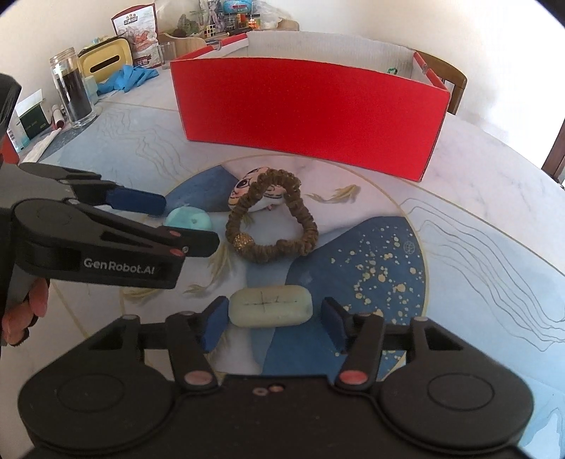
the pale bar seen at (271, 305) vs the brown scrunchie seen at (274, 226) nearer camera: The pale bar.
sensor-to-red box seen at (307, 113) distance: 228 millimetres.
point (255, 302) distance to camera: 155 millimetres.
